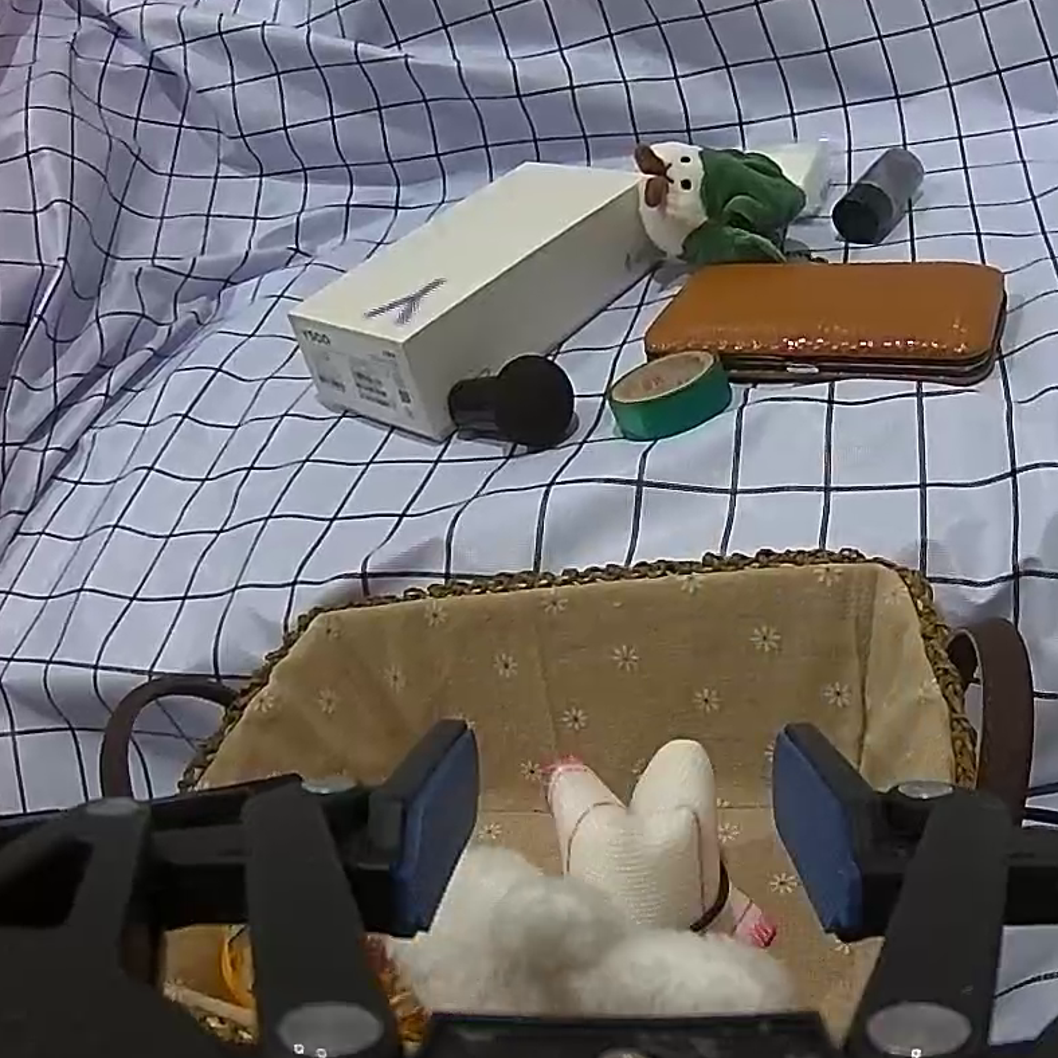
Q1. Which direction, right or left from the camera's perspective, does the brown wallet travel if someone pushes it directly away from the black foam-tipped microphone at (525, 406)?
1. left
2. right
A1. 2

Q2. If I tell you to grab whichever is farther right in the image, which do you take, the black foam-tipped microphone or the plush toy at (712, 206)?
1. the black foam-tipped microphone
2. the plush toy
A2. 2

Q3. Starting from the centre of the picture, which direction leads away from the brown wallet, left or right?
1. right
2. left
A3. 2

Q4. Suppose the image is mirrored top-to-bottom; is the plush toy then positioned lower in it than the black foam-tipped microphone?
1. yes
2. no
A4. 1

Q5. If the items were listed from top to bottom as they appear in the image, would the plush toy come after the black foam-tipped microphone?
1. no
2. yes
A5. 1

Q6. If the left and right halves of the photo were swapped, would the plush toy end up in the right half?
1. yes
2. no
A6. 2

